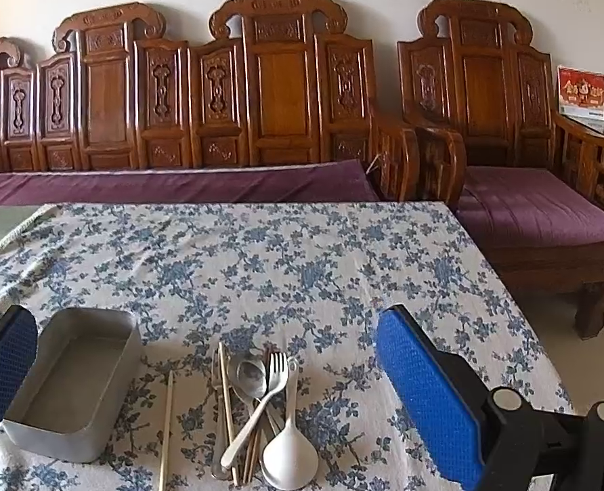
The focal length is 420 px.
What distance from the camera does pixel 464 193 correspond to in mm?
1212

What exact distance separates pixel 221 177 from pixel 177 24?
2.177ft

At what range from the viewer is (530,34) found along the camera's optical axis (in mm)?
1384

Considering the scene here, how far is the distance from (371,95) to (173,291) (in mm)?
1145

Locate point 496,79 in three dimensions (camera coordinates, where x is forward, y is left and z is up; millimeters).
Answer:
(1441, -808, 612)

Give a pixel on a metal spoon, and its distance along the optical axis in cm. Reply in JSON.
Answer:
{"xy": [251, 376], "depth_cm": 46.7}

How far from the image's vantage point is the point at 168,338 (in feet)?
1.771

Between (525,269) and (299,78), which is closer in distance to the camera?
(525,269)

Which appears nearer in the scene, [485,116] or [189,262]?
[189,262]

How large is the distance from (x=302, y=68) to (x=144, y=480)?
4.659 feet

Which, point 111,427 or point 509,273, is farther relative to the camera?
point 509,273

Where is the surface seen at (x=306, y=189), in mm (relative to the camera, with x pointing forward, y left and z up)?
(1309, -15, 175)

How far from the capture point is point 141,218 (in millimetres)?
867

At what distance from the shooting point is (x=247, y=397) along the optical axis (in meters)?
0.455

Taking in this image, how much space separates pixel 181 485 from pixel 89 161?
152.5 centimetres

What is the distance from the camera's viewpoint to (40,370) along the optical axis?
0.432 m

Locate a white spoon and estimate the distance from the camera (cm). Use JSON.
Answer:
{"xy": [290, 456], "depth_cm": 36.5}

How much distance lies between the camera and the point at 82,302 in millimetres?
594

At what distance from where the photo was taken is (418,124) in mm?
1152

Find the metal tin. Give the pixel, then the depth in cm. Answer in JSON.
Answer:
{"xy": [75, 389], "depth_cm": 43.7}
